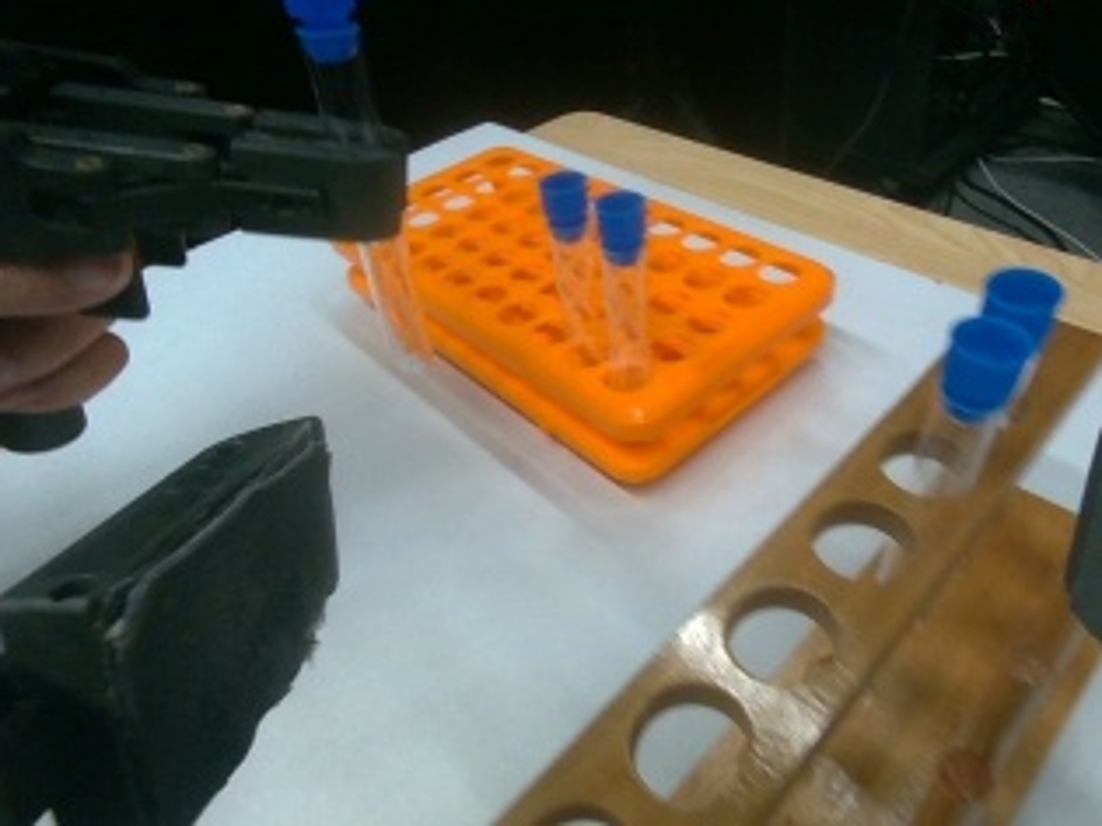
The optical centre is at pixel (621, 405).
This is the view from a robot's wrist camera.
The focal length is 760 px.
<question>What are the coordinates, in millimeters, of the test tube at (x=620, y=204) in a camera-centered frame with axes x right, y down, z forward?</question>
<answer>(0, -61, 233)</answer>
